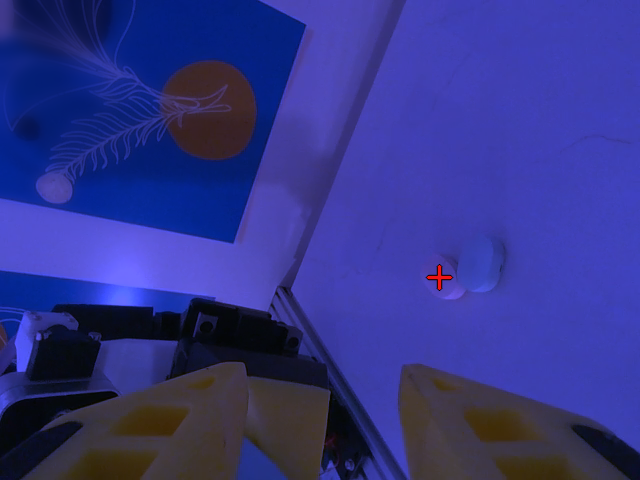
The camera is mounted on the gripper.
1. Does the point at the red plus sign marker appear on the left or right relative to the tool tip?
right
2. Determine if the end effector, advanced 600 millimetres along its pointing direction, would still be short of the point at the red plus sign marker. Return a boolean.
false
